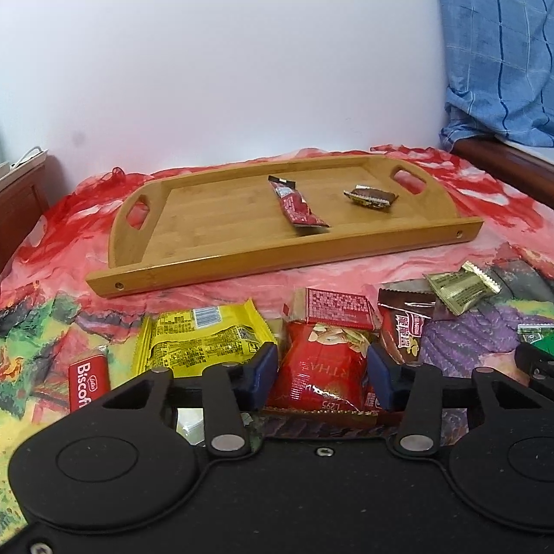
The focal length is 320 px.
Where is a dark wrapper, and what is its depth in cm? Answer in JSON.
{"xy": [372, 198], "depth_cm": 34.9}
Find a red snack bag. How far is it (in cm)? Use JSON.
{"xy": [322, 367], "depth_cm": 13.7}
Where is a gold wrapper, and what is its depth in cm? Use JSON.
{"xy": [460, 287], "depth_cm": 23.1}
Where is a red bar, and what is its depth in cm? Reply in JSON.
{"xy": [296, 207], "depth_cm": 32.5}
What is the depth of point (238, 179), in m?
0.45
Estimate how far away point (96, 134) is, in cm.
51.8
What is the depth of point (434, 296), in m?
0.22
